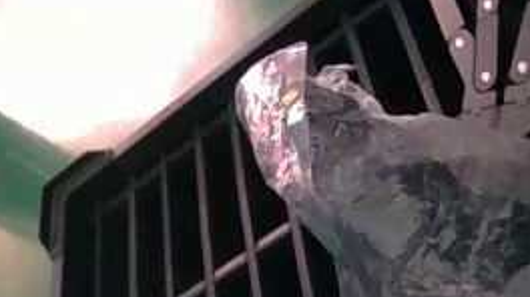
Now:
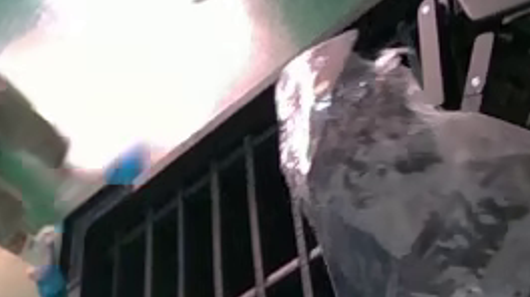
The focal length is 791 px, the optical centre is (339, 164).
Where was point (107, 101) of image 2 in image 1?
[67, 70]
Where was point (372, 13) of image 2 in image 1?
out of view
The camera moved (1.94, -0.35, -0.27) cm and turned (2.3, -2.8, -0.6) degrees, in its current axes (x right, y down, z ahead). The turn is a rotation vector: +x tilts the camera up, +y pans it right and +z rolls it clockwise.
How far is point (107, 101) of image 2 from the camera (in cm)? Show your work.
Match in image 1: (67, 70)
Lens distortion: small
With the camera's turn undone = (67, 70) rotated by (-2.3, 2.8, 0.6) degrees = (111, 101)
Parallax in x = 111 - 107 = 4 px, too small to triangulate
Depth by eye: about 303.1 cm
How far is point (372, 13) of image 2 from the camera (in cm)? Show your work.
Match in image 1: out of view, so can't triangulate
Depth by eye: about 57.4 cm
